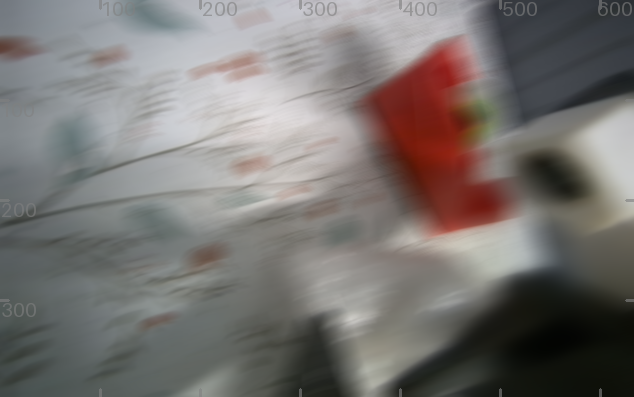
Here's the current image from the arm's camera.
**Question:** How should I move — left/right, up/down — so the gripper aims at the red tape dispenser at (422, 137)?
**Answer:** Right by 8.7 cm; up by 4.7 cm

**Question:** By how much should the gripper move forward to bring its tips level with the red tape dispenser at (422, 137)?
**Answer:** 12.2 cm

